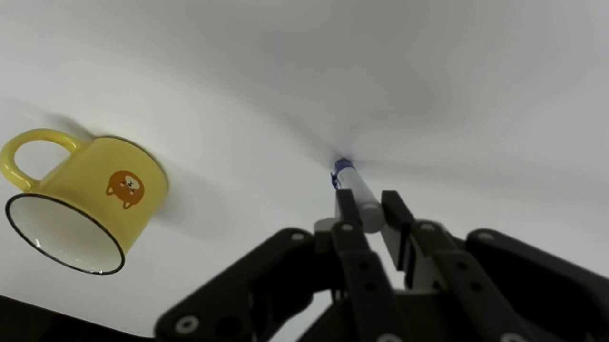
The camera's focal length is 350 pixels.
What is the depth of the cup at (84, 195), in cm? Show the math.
True size ≈ 12.5 cm
Endpoints: (4, 145), (142, 232)
Size in pixels = sqrt((142 - 4)^2 + (232 - 145)^2) = 163 px
Distance from the camera = focal length * true size / size in pixels = 350 * 12.5 / 163 = 26.8 cm
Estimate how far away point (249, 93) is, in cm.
26.0
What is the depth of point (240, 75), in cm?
25.1
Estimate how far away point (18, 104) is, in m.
0.31
